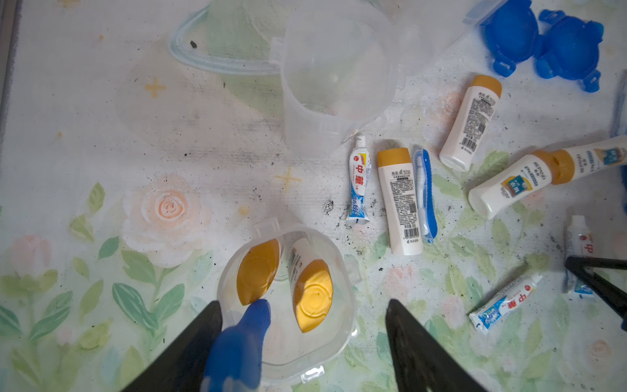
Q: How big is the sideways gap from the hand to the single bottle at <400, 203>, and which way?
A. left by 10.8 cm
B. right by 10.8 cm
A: B
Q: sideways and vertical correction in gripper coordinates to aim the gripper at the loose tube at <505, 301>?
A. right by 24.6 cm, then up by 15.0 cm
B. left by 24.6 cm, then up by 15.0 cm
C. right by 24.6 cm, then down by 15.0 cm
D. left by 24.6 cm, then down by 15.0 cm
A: C
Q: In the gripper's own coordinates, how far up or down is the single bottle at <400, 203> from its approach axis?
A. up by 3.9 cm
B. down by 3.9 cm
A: B
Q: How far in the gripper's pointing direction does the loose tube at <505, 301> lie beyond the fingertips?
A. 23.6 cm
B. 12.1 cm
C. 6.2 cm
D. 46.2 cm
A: B
